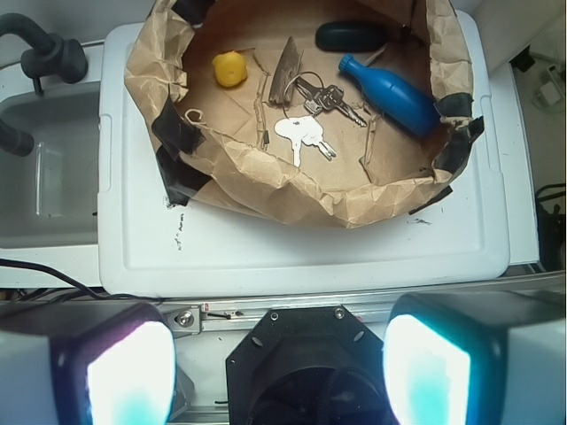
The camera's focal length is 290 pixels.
The actual distance between pixel (464, 97) and pixel (407, 54) is close to 10.9 centimetres.
In the depth comparison of pixel (464, 97) and pixel (217, 38), the closer one is pixel (464, 97).
From where the picture was taken, pixel (344, 213) is about 18.3 centimetres away.
From the look of it, pixel (225, 39) is 29.2 centimetres from the camera.
Seen from the camera, pixel (407, 54) lies at a depth of 26.7 centimetres.
